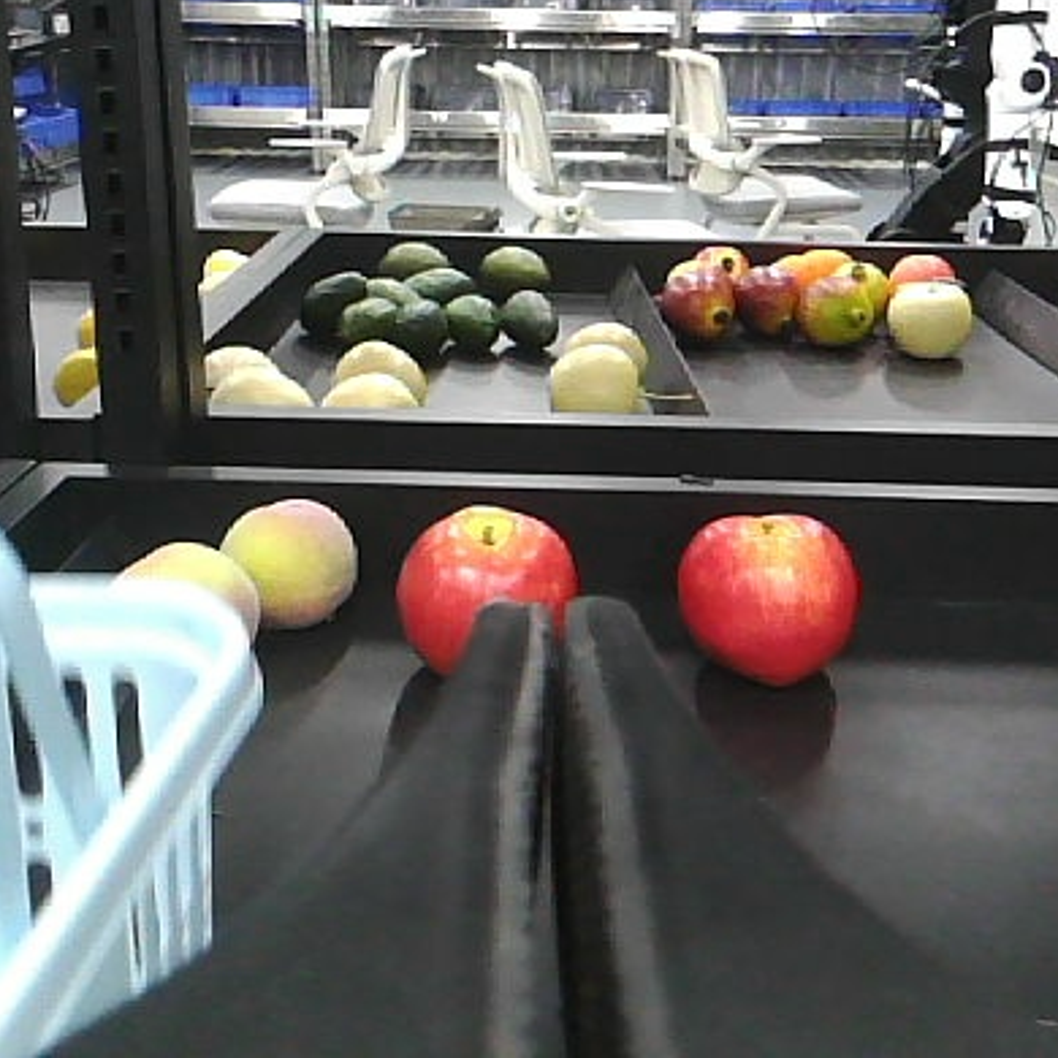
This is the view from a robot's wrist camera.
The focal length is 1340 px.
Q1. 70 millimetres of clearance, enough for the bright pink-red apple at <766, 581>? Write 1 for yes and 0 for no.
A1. 0

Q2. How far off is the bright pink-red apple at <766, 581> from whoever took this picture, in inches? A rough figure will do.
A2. About 28 inches

